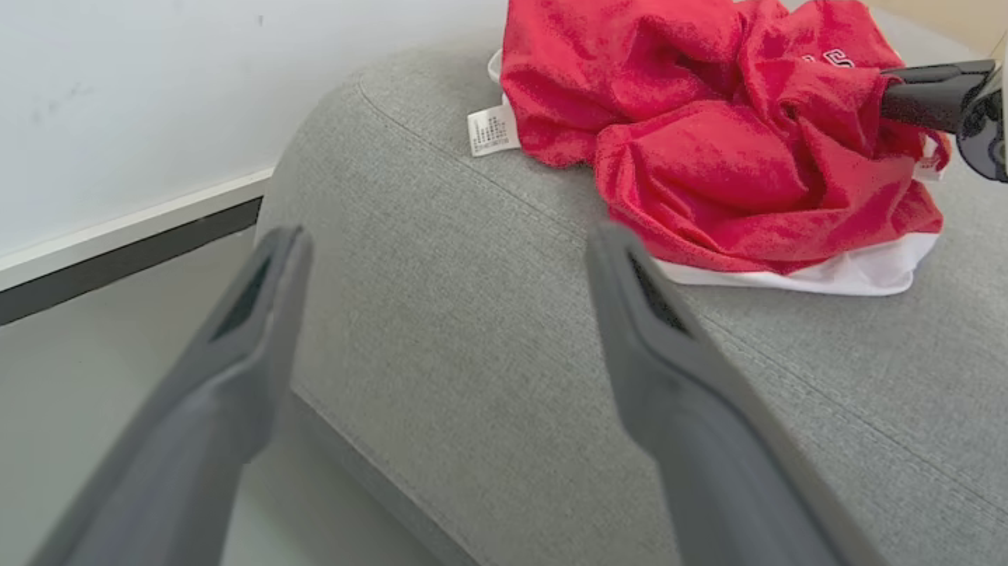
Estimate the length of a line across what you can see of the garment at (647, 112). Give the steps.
Physical span ≈ 20.9 cm
Endpoints: (501, 78), (913, 175)
Apparent span = sqrt((913 - 501)^2 + (175 - 78)^2) = 423 px
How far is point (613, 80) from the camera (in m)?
0.36
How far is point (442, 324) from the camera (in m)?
0.38
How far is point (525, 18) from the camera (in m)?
0.39
